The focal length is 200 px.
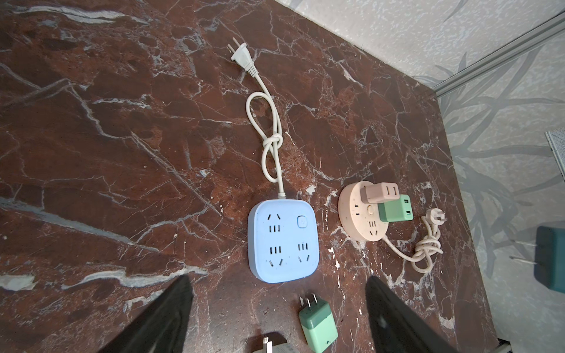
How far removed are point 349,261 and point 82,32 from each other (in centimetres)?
47.7

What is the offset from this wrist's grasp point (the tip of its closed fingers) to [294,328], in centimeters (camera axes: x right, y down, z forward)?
(1.8, 14.5, 17.9)

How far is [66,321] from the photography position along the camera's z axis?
7.05 inches

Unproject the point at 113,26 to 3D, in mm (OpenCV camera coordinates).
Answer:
(-216, -180, 255)

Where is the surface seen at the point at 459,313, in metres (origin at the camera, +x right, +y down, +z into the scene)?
(0.412, 0.297, 0.457)

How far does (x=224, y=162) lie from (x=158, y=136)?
0.085 metres

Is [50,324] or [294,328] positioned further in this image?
[294,328]

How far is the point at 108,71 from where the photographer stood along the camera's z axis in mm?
240

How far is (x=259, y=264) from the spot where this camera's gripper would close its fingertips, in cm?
15.7

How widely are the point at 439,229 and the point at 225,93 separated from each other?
0.577 m

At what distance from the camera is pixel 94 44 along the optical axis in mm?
240

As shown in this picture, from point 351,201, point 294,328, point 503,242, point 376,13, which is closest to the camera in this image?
point 294,328

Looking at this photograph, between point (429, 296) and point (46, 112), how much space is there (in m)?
0.673

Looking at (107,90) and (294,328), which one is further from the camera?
(294,328)

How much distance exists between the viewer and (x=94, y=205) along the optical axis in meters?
0.206

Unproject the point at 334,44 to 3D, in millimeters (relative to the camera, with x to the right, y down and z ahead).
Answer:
(126, -293, 471)

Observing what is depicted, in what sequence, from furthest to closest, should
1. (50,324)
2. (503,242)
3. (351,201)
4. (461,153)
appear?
(461,153) → (503,242) → (351,201) → (50,324)

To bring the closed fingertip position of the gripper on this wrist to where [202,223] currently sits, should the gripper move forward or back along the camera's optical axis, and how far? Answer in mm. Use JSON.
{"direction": "forward", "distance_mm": 156}

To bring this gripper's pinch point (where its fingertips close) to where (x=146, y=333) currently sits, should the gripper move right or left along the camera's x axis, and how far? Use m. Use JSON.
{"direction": "left", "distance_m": 0.043}

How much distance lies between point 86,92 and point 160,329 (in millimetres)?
274

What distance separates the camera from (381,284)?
0.279 ft

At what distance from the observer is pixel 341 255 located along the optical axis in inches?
13.33

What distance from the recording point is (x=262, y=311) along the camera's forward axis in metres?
0.259

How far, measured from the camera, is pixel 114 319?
193 millimetres

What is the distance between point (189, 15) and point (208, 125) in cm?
17.4

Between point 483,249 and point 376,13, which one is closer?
point 376,13

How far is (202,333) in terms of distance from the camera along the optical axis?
0.223 metres
